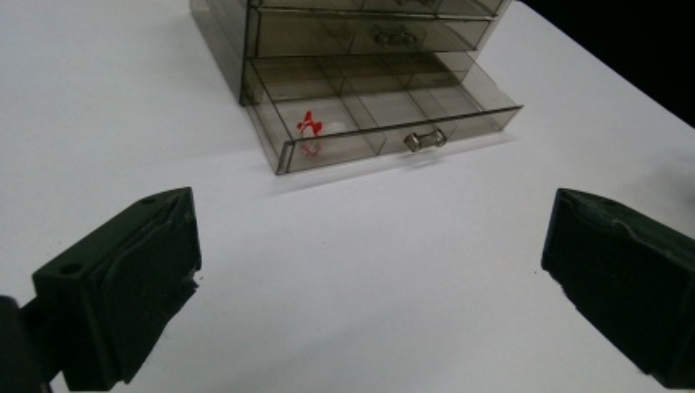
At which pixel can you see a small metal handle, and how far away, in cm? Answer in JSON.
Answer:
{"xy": [425, 141], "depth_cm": 26.9}

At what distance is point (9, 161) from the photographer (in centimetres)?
18.0

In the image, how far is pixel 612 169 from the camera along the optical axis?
1.156 feet

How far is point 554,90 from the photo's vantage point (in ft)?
1.409

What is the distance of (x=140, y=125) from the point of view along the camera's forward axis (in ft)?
0.715

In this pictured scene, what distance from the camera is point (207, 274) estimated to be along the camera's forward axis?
0.174 meters

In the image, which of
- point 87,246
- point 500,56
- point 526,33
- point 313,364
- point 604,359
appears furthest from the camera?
point 526,33

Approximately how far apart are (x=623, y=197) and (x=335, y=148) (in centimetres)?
28.3

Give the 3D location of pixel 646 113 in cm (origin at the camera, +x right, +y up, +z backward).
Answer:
(40.2, 11.2, -47.5)

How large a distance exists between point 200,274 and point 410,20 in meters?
0.227

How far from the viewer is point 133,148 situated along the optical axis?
0.207 metres

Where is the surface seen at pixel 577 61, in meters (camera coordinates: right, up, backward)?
(0.339, 0.200, -0.521)

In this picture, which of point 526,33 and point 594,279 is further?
point 526,33

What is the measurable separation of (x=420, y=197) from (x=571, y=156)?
7.72 inches

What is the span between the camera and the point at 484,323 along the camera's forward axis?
201 millimetres

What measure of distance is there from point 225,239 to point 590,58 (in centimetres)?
62.3

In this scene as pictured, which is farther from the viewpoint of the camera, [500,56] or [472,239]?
[500,56]

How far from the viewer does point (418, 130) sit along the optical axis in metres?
0.256
